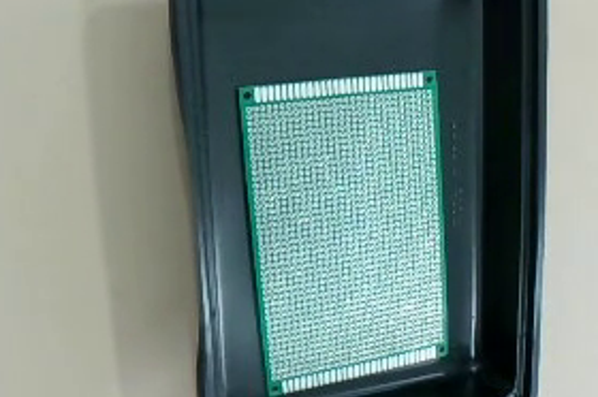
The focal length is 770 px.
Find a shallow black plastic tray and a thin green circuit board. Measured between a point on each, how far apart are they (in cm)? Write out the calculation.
Shallow black plastic tray: pixel (272, 5), depth ≈ 27.0 cm
Thin green circuit board: pixel (342, 152), depth ≈ 28.8 cm
Difference in the image plane ≈ 5.8 cm
Depth difference = 28.8 - 27.0 = 1.8 cm
Total distance = √(difference in the image plane² + depth difference²) = √(5.8² + 1.8²) = 6.1 cm
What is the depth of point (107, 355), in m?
0.272
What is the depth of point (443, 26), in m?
0.294
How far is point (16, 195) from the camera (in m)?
0.251
